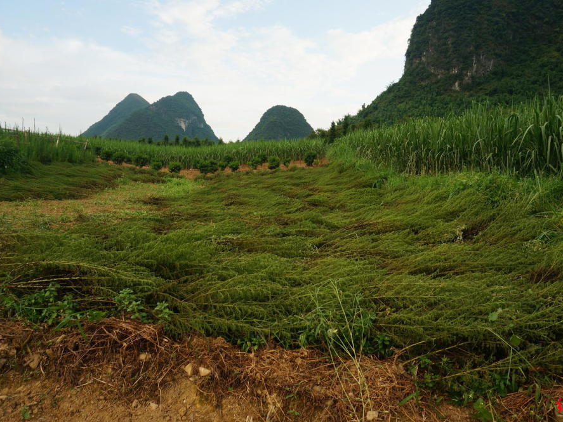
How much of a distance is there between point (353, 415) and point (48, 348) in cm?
149

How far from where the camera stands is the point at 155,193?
25.1 ft

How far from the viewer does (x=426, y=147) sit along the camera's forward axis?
5924 millimetres

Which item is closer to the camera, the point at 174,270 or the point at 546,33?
the point at 174,270

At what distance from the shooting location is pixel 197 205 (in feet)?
15.2

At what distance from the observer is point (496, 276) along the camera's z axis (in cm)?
180

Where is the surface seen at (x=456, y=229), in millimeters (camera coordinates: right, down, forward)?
(1684, 177, 2715)

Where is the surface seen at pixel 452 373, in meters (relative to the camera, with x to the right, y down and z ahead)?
(0.77, 0.73, 1.27)

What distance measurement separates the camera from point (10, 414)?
1.22m

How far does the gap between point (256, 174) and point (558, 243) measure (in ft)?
29.6

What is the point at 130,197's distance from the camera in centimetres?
648

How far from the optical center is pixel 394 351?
140cm

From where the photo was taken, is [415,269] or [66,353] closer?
[66,353]

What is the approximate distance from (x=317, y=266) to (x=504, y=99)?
49027mm

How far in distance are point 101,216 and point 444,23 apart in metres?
79.2

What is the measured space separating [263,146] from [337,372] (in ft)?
46.7

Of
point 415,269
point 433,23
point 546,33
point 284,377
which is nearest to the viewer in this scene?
point 284,377

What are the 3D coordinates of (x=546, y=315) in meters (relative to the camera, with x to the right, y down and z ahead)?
(1.33, 0.52, 1.40)

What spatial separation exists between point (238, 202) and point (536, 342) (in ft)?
13.3

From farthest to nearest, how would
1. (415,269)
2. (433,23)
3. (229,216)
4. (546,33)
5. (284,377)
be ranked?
(433,23)
(546,33)
(229,216)
(415,269)
(284,377)

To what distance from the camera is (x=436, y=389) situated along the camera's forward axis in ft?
4.06

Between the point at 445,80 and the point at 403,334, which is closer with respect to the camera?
the point at 403,334

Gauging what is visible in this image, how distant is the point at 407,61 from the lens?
213 ft
